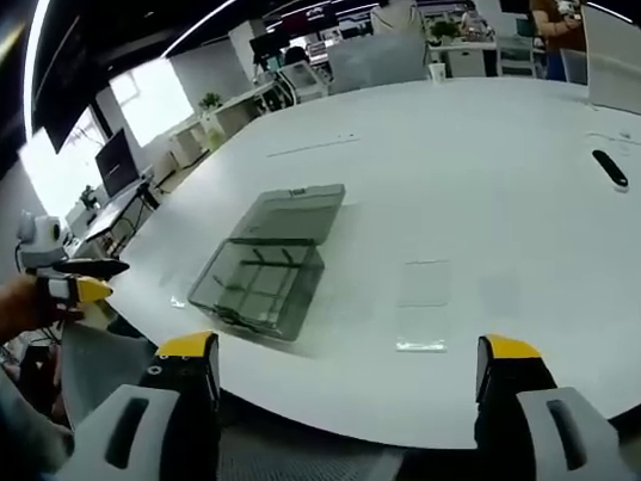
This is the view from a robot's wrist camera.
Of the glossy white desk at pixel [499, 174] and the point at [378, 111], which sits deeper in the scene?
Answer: That's the point at [378, 111].
